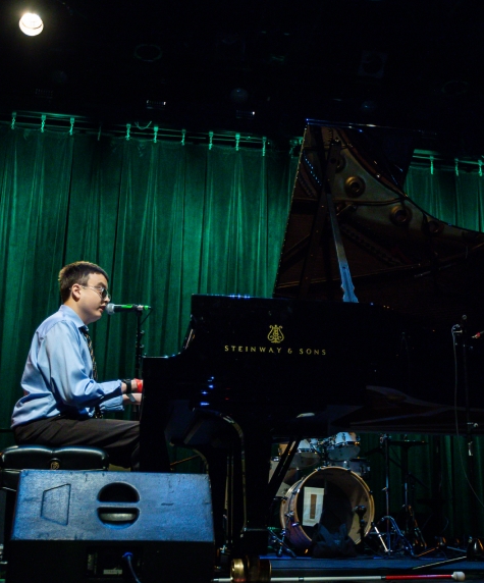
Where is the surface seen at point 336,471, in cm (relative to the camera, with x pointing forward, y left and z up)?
(541, -74, -141)

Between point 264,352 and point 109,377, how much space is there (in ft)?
14.0

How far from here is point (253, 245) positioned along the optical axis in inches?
289

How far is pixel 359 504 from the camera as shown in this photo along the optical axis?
17.7 feet

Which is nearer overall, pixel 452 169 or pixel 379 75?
pixel 379 75

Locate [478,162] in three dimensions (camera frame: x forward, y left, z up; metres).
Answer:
(7.77, -2.66, 1.45)

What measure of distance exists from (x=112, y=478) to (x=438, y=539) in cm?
404

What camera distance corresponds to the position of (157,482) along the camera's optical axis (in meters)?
2.44

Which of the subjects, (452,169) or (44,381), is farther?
(452,169)

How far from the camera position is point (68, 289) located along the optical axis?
390 centimetres

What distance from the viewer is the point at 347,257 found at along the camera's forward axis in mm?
4069

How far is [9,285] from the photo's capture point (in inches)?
270

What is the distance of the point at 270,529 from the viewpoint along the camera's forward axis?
5.59m

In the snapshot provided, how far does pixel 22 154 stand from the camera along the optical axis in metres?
7.22

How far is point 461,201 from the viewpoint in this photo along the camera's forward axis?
7854mm

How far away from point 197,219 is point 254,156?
981 mm

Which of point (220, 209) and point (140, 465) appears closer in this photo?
point (140, 465)

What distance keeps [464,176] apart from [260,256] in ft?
8.57

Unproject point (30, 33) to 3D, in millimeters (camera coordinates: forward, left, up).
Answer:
(5986, 1838, 2239)

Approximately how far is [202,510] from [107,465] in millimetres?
894

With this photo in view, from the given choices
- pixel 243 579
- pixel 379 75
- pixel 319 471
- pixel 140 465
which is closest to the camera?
pixel 243 579

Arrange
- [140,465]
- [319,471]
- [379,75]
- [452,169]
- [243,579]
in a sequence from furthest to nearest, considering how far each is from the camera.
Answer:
[452,169], [379,75], [319,471], [140,465], [243,579]

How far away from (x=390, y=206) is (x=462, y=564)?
2.21 metres
